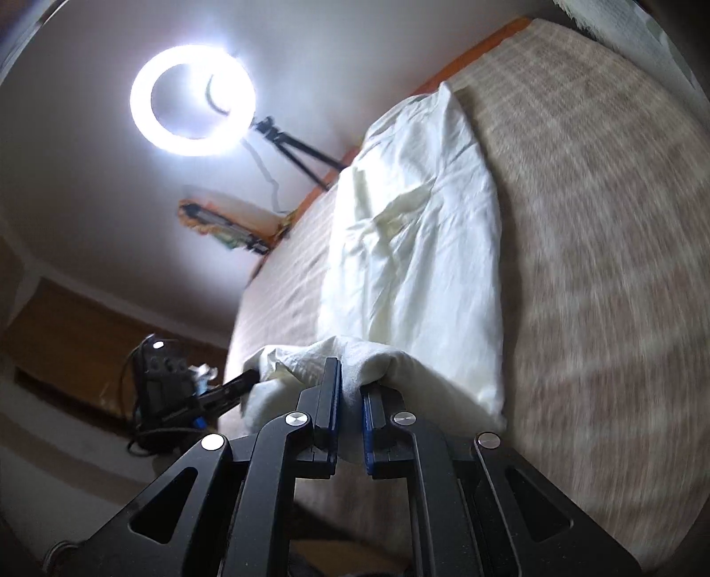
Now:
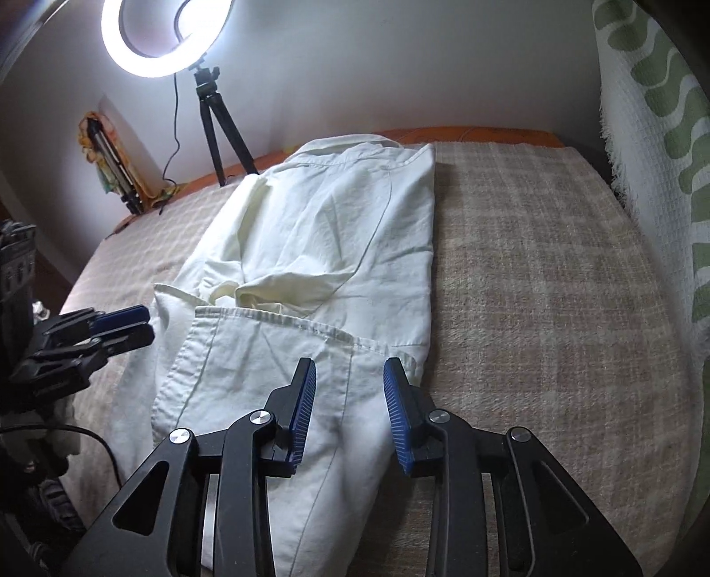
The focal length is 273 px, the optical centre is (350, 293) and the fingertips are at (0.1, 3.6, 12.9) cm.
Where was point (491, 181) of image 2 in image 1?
[495, 80]
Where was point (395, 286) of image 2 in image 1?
[463, 170]
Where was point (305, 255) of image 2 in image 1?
[406, 187]
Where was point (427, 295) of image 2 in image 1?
[484, 164]
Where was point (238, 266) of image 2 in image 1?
[366, 221]
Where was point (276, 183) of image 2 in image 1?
[364, 166]
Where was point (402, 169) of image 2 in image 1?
[437, 108]
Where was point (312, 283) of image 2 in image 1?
[414, 194]
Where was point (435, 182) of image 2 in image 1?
[462, 103]
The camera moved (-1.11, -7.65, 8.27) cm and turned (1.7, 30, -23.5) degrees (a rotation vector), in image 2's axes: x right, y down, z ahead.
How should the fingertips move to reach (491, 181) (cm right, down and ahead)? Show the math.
Same point in image 1: (495, 80)
Lens distortion: too large to triangulate
Depth by eye ≈ 22.8 cm
Right of the camera ≈ 14.0 cm
Down from the camera ≈ -11.1 cm
Offset = (right, down, depth) − fingertips = (14.0, -11.1, 22.8) − (0.1, 3.6, 12.9) = (13.9, -14.7, 9.9) cm
Between the fingers? no
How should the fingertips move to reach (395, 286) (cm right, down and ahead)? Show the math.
Same point in image 1: (463, 170)
Lens distortion: too large to triangulate
Depth by eye ≈ 17.7 cm
Right of the camera = (x − centre x) × depth ÷ focal length = (395 − 350) × 17.7 ÷ 273 = 2.9 cm
Down from the camera = (y − centre y) × depth ÷ focal length = (286 − 293) × 17.7 ÷ 273 = -0.5 cm
Offset = (right, down, depth) − fingertips = (2.9, -0.5, 17.7) − (0.1, 3.6, 12.9) = (2.8, -4.1, 4.8) cm
Between the fingers? no
